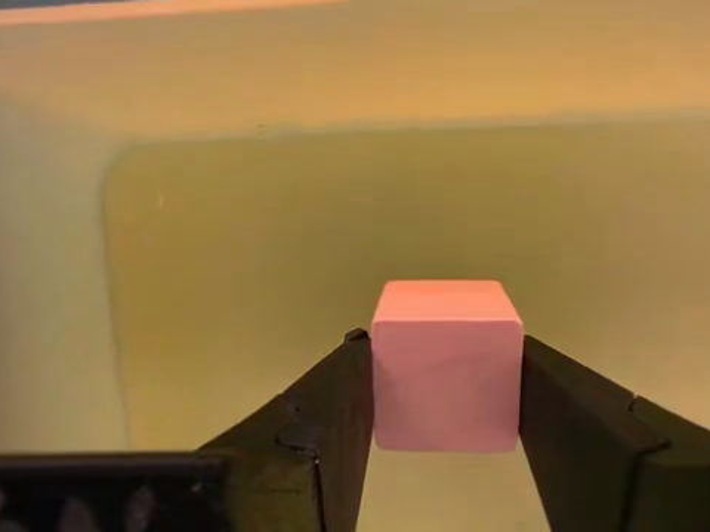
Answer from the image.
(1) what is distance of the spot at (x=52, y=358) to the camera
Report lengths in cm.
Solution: 14.7
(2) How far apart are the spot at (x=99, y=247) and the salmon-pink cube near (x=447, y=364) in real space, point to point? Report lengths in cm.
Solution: 10.8
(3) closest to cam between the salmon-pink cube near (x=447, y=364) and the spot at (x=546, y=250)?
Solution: salmon-pink cube near (x=447, y=364)
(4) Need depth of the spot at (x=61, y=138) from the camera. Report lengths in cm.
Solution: 14.2
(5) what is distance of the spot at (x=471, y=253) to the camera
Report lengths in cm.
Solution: 13.0
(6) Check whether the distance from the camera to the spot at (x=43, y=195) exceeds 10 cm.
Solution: Yes.
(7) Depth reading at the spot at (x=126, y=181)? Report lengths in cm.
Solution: 14.6
